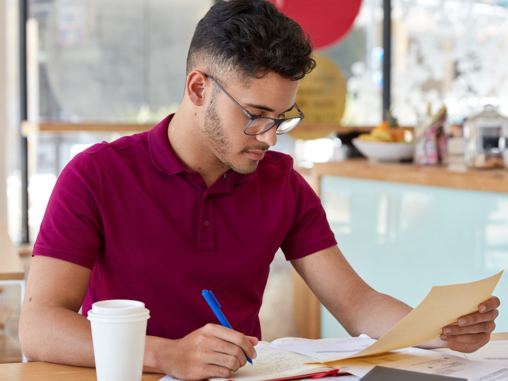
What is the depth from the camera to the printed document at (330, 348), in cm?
235.3
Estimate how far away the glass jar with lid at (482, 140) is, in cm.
402.7
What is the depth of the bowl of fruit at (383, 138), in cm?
502.7
